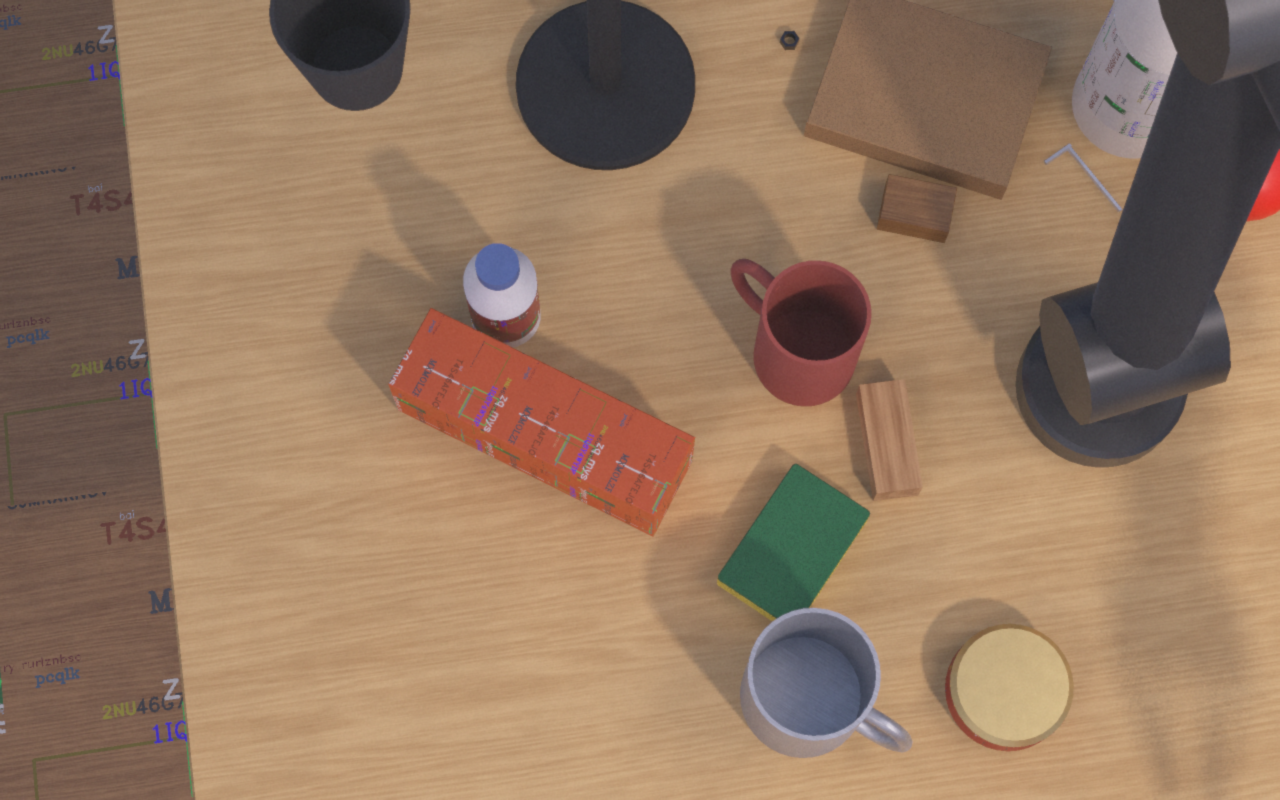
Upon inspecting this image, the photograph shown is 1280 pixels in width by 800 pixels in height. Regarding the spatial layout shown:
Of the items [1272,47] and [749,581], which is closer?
[1272,47]

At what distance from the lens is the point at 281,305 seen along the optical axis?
1.663 m

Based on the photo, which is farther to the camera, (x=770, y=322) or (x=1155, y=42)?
(x=770, y=322)

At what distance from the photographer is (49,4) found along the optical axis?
2603 mm

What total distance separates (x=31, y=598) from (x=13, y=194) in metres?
0.460

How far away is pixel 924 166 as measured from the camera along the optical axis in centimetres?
167.6

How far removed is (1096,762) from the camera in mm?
1581

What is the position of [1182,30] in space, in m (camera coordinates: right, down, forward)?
(0.271, -0.185, 1.137)

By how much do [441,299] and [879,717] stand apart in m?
0.447

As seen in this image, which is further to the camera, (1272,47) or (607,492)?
(607,492)

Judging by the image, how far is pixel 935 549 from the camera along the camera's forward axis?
5.313ft

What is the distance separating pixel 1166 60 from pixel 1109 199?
0.576 ft

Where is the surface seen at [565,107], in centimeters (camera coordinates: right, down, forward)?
(-5.5, -21.7, 169.0)

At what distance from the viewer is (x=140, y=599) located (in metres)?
2.426

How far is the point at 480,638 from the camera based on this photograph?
5.253 ft

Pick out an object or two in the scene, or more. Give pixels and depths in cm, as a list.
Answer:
- hex key (1086, 170): 169.0 cm
- block (916, 208): 165.9 cm

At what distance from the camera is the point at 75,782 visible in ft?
7.793

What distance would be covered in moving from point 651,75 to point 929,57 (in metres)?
0.207
